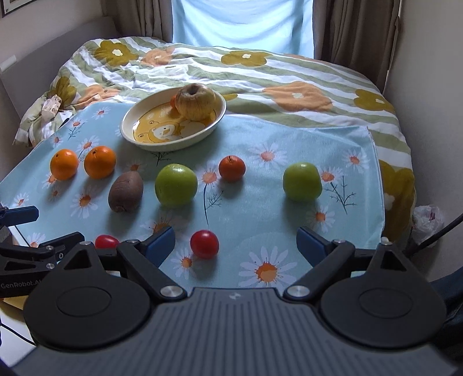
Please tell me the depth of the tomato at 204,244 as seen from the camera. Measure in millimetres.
219 mm
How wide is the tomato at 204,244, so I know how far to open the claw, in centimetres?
3.2 cm
